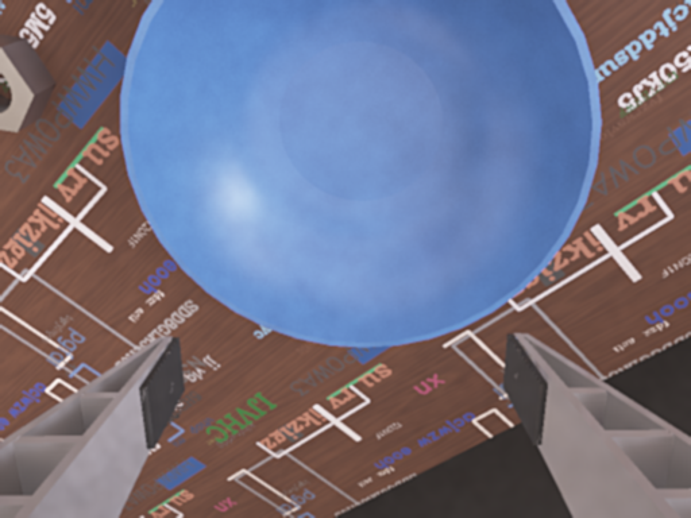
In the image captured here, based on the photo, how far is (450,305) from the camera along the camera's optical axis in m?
0.268

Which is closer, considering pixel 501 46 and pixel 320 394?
pixel 501 46

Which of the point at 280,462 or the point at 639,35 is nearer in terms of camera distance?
the point at 639,35

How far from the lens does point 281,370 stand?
0.360m

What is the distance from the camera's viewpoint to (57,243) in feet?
1.048

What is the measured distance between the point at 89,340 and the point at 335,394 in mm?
163

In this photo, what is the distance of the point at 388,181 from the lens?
27.9cm

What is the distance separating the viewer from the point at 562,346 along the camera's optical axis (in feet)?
1.091

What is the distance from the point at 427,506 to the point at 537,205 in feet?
1.198

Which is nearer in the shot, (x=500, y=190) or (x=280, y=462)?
(x=500, y=190)

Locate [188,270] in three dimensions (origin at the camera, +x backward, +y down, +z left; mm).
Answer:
(-256, 5, 72)

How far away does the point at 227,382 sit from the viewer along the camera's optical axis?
370 millimetres

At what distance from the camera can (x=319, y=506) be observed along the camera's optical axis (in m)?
0.437

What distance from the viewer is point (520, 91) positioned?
0.233 meters

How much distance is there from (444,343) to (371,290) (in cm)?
7.9

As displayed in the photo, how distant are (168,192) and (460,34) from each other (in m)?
0.144

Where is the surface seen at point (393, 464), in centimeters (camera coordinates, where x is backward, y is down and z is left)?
(-40.3, 14.9, -3.5)
